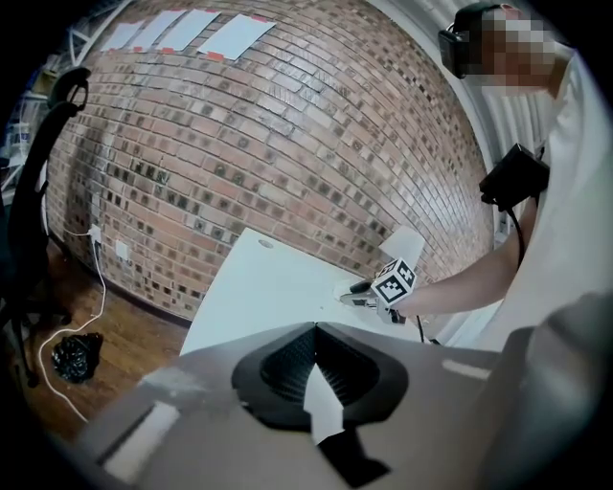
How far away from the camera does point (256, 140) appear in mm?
449

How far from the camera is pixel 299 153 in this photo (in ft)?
1.665

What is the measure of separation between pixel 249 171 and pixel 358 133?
0.493 m

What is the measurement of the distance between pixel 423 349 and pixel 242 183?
0.628 metres

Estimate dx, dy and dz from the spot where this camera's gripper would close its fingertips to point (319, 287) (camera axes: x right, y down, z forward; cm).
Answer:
(2.1, 6.6, 32.6)

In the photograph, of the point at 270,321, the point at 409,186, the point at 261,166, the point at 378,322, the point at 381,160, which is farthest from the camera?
the point at 409,186

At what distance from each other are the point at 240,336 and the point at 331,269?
0.530m

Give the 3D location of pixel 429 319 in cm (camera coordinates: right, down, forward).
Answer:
(161.2, 95.2, 150.8)

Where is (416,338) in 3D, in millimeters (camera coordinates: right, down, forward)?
(413, 350, 435)

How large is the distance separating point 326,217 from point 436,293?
1.652ft

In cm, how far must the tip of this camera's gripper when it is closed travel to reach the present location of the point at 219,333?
14.8

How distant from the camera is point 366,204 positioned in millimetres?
663

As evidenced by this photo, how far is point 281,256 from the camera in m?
0.489

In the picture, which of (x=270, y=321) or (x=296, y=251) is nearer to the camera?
(x=270, y=321)

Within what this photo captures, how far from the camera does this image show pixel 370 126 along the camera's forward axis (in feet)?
1.686

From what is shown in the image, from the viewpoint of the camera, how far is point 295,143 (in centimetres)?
48.7

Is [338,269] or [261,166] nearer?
[261,166]

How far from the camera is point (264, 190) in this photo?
1.754 ft

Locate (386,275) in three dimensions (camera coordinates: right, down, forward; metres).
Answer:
(0.161, 0.056, 0.282)

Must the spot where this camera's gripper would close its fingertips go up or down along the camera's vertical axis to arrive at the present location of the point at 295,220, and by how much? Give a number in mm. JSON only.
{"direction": "up", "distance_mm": 175}

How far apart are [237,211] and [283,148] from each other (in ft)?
1.009

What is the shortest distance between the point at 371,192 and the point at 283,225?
44.2 cm

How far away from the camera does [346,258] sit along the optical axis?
759mm

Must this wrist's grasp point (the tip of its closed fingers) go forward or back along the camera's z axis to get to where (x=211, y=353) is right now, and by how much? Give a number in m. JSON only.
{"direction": "back", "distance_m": 0.055}

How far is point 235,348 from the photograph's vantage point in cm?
6.4

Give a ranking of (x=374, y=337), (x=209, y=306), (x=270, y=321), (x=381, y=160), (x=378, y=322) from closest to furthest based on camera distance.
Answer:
(x=374, y=337) → (x=209, y=306) → (x=270, y=321) → (x=378, y=322) → (x=381, y=160)
